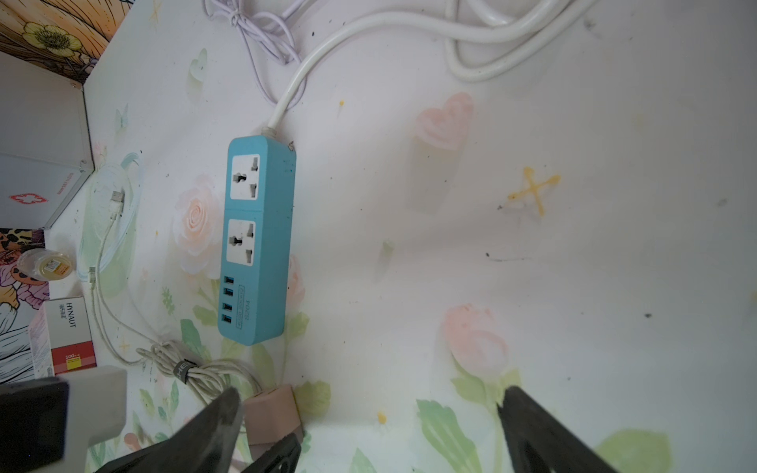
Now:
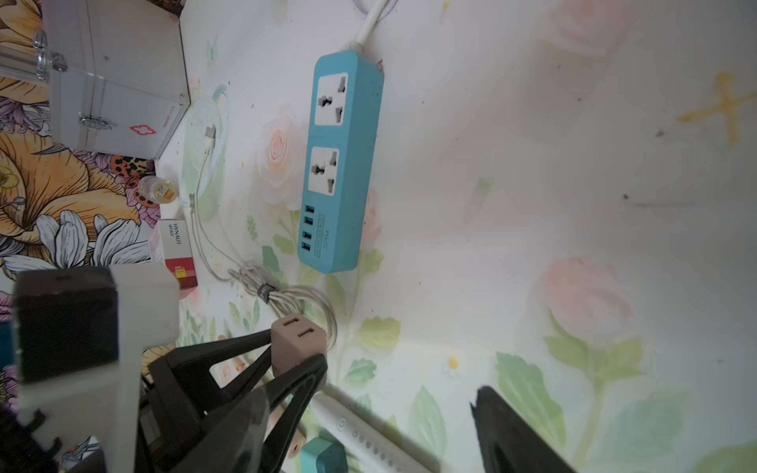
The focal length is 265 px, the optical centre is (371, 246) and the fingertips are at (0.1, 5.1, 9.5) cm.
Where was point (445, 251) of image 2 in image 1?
[363, 309]
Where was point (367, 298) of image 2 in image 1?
[296, 364]
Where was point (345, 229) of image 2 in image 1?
[267, 297]
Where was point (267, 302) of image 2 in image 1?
[185, 382]
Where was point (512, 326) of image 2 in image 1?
[425, 373]
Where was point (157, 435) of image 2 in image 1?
out of view
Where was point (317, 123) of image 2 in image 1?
[233, 197]
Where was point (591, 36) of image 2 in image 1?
[446, 136]
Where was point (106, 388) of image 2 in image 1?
out of view
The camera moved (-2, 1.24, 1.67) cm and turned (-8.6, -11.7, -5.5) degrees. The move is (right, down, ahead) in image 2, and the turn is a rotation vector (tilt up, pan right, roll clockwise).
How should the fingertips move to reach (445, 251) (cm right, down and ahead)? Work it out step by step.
In image 1: (363, 309)
Lens distortion: small
Without the rotation = (363, 309) rotated by (8.6, 11.7, 5.5) degrees = (413, 270)
Shift in x = 413 − 445 = -32 px
Pixels from centre = 413 − 371 = 42 px
Depth = (focal length × move right − pixels from centre × move ahead) / shift = (265 × (-2) − 42 × 1.67) / (-32) = (-530 − 70.14) / (-32) = -600.14 / (-32) = 18.8 cm
Right of the camera = (x − centre x) × depth / focal length = (445 − 371) × 18.8 / 265 = 5.2 cm
Down from the camera = (y − centre y) × depth / focal length = (251 − 246) × 18.8 / 265 = 0.4 cm
Offset = (right, down, depth) − fingertips = (5.2, 0.4, 18.8) − (0.1, 5.1, 9.5) = (5.1, -4.7, 9.3) cm
Between the fingers? no
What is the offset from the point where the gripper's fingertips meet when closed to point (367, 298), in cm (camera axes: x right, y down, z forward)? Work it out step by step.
In image 1: (296, 364)
Lens distortion: small
Without the rotation = (296, 364) rotated by (8.6, 11.7, 5.5) degrees = (346, 311)
Shift in x = 346 − 367 = -21 px
Pixels from centre = 346 − 371 = -25 px
Depth = (focal length × move right − pixels from centre × move ahead) / shift = (265 × (-2) − (-25) × 1.67) / (-21) = (-530 − (-41.75)) / (-21) = -488.25 / (-21) = 23.2 cm
Right of the camera ≈ -0.3 cm
Down from the camera ≈ 4.2 cm
Offset = (right, down, depth) − fingertips = (-0.3, 4.2, 23.2) − (0.1, 5.1, 9.5) = (-0.4, -0.9, 13.7) cm
Between the fingers? no
